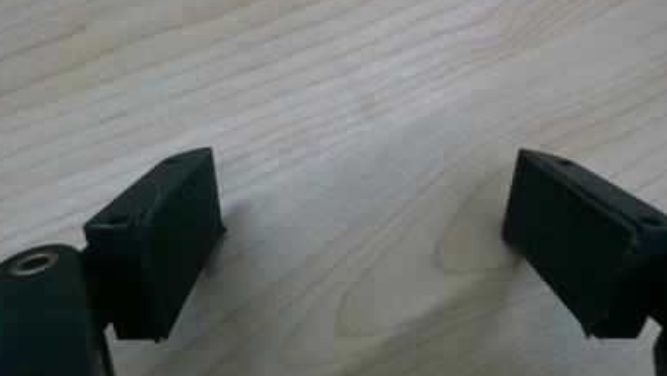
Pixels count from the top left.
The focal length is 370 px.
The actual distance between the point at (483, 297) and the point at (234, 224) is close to 7.0 cm.
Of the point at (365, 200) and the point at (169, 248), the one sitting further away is the point at (365, 200).
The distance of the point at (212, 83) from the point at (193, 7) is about 3.7 cm.
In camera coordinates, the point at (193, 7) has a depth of 13.7 cm.
